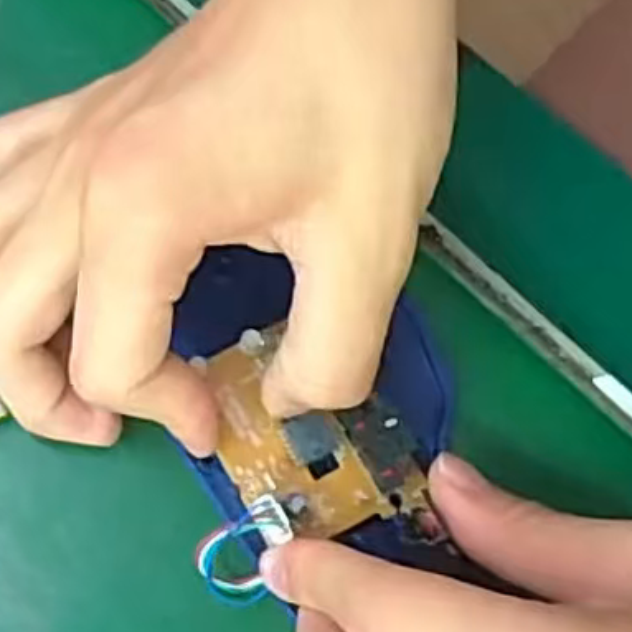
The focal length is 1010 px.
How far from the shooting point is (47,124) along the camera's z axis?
25.5 cm

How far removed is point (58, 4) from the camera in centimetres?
30.4

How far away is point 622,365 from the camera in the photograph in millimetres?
293

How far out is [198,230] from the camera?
21.1 centimetres

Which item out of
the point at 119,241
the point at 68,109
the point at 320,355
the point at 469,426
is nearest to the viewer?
the point at 119,241

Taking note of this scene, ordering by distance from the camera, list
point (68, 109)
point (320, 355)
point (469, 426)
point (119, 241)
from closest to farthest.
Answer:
point (119, 241), point (320, 355), point (68, 109), point (469, 426)

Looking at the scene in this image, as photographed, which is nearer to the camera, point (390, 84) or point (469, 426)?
point (390, 84)

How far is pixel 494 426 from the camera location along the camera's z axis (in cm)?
28.2

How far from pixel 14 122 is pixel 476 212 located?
0.134 metres

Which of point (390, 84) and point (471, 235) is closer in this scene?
point (390, 84)

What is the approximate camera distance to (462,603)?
0.651 feet

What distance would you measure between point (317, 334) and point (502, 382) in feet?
0.256

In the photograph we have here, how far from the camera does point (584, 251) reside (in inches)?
11.84

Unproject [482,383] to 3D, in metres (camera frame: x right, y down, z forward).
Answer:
(0.045, 0.019, 0.286)

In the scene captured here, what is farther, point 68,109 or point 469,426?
point 469,426

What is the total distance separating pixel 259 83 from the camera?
0.690ft

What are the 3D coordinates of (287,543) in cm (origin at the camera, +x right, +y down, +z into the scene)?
(-0.7, 5.5, 24.5)

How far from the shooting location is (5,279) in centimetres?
22.6

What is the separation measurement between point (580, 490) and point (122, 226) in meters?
0.146

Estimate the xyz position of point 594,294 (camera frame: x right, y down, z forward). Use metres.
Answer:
(0.077, -0.006, 0.298)

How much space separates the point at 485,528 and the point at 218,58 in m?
0.123
